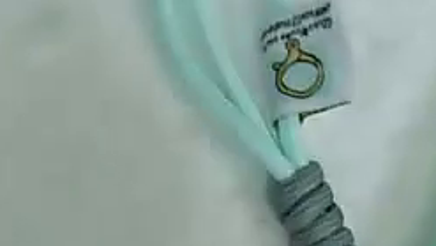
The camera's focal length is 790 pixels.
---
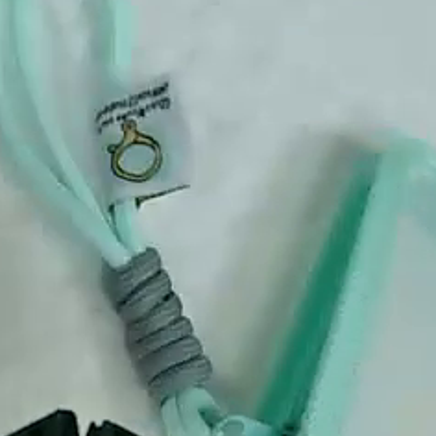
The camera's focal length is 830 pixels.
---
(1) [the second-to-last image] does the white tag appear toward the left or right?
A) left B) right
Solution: B
